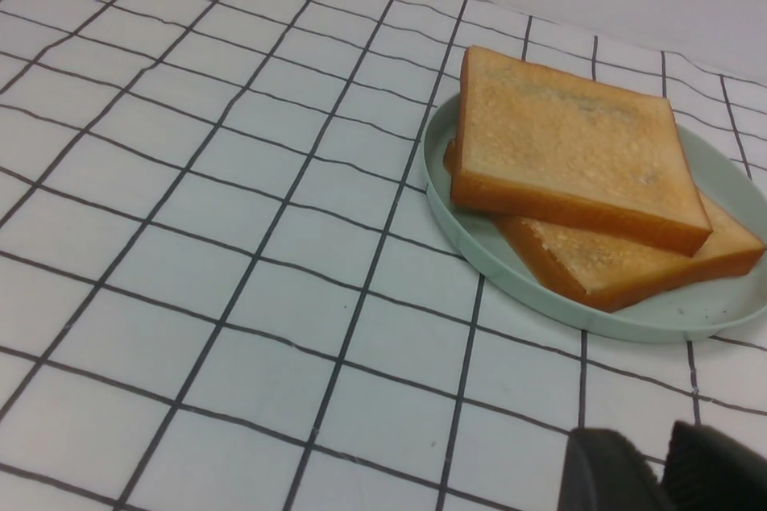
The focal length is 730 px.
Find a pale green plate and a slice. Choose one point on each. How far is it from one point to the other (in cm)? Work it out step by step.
Pale green plate: pixel (690, 313), depth ~ 32.5 cm
Slice: pixel (572, 155), depth ~ 33.2 cm
Gap across the image ~ 8.7 cm
Depth gap = 33.2 - 32.5 = 0.7 cm
Total distance = sqrt(gap across the image**2 + depth gap**2) = sqrt(8.7**2 + 0.7**2) = 8.7 cm
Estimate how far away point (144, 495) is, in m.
0.215
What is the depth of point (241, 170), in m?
0.329
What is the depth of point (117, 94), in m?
0.348
